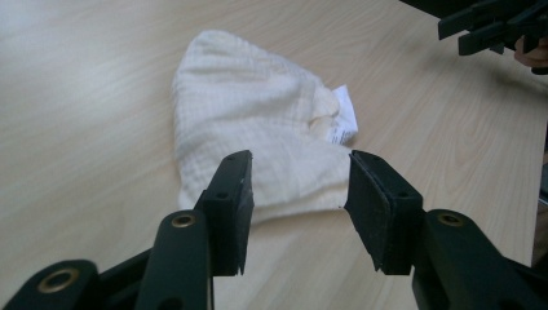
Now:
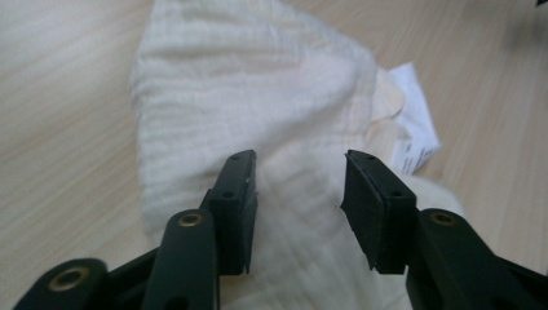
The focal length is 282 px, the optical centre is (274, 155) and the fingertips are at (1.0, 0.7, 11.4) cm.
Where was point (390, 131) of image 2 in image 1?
[327, 122]
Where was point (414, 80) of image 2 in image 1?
[347, 95]
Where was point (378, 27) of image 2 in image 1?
[333, 65]
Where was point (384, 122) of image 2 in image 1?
[324, 118]
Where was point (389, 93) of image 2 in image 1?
[330, 102]
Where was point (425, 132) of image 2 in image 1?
[351, 125]
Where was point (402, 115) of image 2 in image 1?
[338, 116]
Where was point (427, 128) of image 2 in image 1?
[353, 123]
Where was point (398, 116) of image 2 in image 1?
[336, 117]
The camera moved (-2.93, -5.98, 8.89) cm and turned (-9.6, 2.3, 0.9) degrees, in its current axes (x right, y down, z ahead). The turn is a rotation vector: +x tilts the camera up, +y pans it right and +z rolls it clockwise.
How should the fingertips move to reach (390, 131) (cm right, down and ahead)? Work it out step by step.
Match in image 1: (327, 122)
Lens distortion: small
With the camera's turn undone = (327, 122) rotated by (9.6, -2.3, -0.9) degrees = (316, 72)
Shift in x = 316 − 390 = -74 px
Pixels from centre = 316 − 274 = 42 px
Depth = (focal length × move right − pixels from centre × move ahead) / shift = (282 × (-2.93) − 42 × 8.89) / (-74) = (-826.26 − 373.38) / (-74) = -1199.64 / (-74) = 16.2 cm
Right of the camera = (x − centre x) × depth / focal length = (390 − 274) × 16.2 / 282 = 6.7 cm
Down from the camera = (y − centre y) × depth / focal length = (131 − 155) × 16.2 / 282 = -1.4 cm
Offset = (right, down, depth) − fingertips = (6.7, -1.4, 16.2) − (1.0, 0.7, 11.4) = (5.7, -2.1, 4.8) cm
Would the fingertips close on that exact spot? no
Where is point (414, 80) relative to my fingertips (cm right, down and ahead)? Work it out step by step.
Match in image 1: (347, 95)
Lens distortion: small
With the camera's turn undone = (347, 95) rotated by (9.6, -2.3, -0.9) degrees = (337, 43)
Shift in x = 337 − 414 = -77 px
Pixels from centre = 337 − 274 = 63 px
Depth = (focal length × move right − pixels from centre × move ahead) / shift = (282 × (-2.93) − 63 × 8.89) / (-77) = (-826.26 − 560.07) / (-77) = -1386.33 / (-77) = 18.0 cm
Right of the camera = (x − centre x) × depth / focal length = (414 − 274) × 18.0 / 282 = 8.9 cm
Down from the camera = (y − centre y) × depth / focal length = (80 − 155) × 18.0 / 282 = -4.8 cm
Offset = (right, down, depth) − fingertips = (8.9, -4.8, 18.0) − (1.0, 0.7, 11.4) = (7.9, -5.5, 6.6) cm
Would the fingertips close on that exact spot? no
